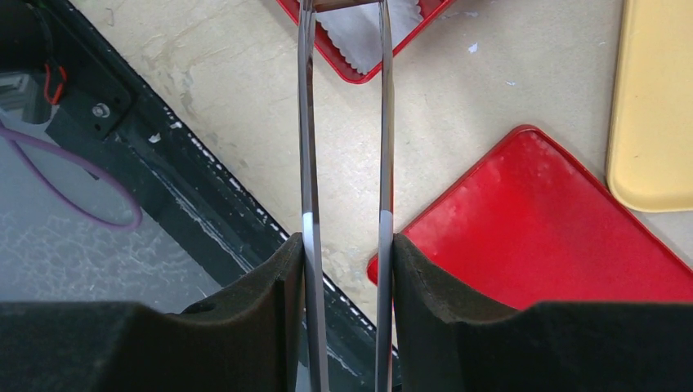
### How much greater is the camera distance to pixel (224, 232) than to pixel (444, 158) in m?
0.076 metres

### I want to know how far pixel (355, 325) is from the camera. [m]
0.390 metres

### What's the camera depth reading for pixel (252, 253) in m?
0.369 metres

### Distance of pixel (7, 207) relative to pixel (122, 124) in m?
0.221 metres

